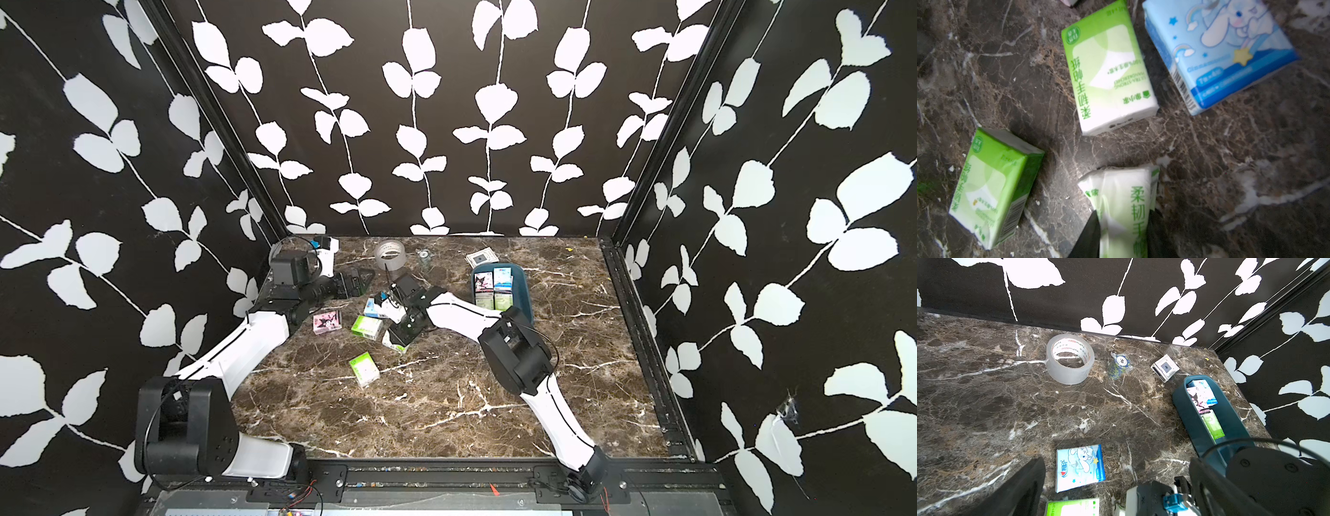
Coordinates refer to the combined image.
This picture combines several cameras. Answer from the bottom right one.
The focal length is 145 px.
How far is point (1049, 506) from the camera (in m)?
0.19
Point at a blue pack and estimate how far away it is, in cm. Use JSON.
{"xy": [1080, 467], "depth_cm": 22.6}
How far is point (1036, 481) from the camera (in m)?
0.08
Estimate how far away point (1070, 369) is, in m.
0.28
